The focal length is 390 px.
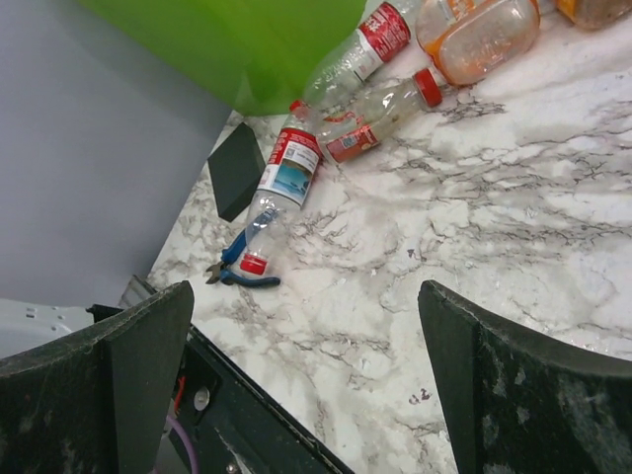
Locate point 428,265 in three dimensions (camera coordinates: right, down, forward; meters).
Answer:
(0.106, 0.025, 0.378)

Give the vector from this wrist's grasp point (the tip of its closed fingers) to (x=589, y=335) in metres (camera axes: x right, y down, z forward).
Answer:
(0.201, 0.049, 0.127)

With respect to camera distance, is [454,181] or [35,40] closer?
[454,181]

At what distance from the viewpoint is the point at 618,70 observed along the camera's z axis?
331 mm

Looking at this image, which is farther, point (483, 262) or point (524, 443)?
point (483, 262)

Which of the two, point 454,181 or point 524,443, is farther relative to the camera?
point 454,181

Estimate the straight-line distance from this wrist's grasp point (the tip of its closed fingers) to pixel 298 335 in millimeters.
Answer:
314

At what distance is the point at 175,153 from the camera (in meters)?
0.767

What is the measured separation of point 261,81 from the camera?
1.836 feet

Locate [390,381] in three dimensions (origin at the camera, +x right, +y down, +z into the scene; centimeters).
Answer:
(6.6, 13.1, 35.8)

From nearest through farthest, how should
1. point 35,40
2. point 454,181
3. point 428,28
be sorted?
point 454,181
point 428,28
point 35,40

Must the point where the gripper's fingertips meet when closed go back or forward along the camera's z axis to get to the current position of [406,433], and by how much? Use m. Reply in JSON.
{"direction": "forward", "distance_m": 0.182}

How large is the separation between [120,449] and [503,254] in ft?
1.054

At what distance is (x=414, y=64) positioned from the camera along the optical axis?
0.495m

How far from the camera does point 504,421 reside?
80 millimetres

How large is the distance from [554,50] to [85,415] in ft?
1.525

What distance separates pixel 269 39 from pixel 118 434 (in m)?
0.508

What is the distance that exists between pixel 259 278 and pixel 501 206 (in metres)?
0.316

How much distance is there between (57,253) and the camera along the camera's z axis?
679 mm

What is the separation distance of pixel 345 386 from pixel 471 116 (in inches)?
12.25

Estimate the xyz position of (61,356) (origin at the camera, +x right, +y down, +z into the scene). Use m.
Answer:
(-0.054, 0.025, 0.080)

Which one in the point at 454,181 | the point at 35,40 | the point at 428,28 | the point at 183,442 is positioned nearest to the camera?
the point at 454,181

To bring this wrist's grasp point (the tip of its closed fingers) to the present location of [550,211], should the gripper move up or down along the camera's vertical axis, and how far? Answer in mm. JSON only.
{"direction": "up", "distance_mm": 43}

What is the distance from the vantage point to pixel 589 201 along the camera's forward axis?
0.308 m

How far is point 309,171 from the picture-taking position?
50.4cm

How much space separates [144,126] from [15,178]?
0.730 ft

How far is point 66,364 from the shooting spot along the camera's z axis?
7.7 cm
